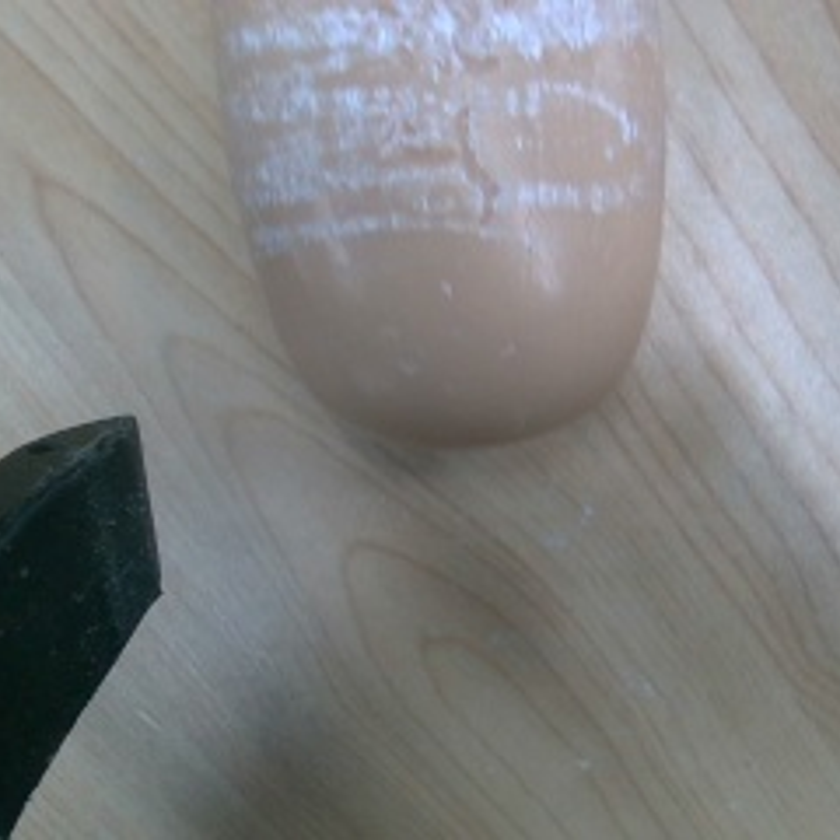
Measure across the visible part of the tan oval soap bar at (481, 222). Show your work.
True size ≈ 5.4 cm
Edges: (246, 222), (659, 222)
Apparent size = 659 - 246 = 413 px
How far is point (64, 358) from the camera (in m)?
0.122
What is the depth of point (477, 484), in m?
0.128
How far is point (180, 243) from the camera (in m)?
0.119
